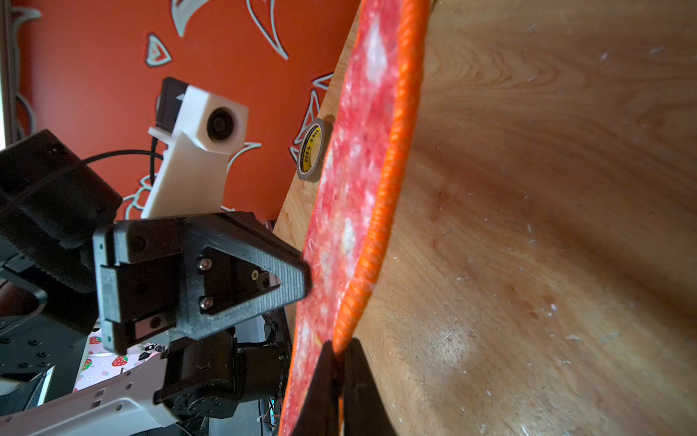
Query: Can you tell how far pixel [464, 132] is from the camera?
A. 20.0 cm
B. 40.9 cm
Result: A
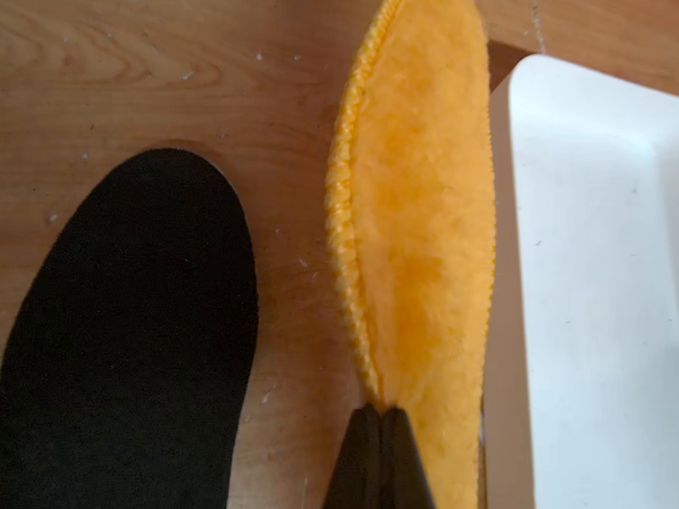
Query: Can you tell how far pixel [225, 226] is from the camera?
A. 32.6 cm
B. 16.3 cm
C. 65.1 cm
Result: B
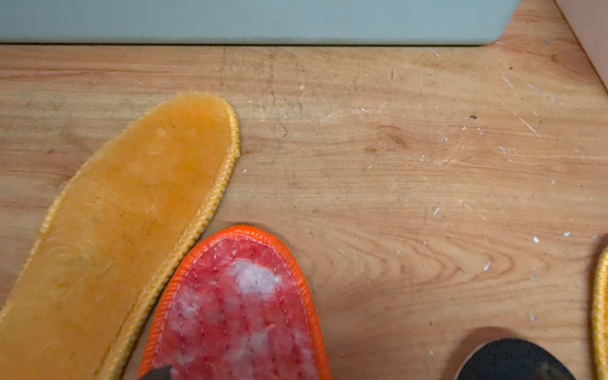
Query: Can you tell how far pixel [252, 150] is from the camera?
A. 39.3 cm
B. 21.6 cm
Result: B
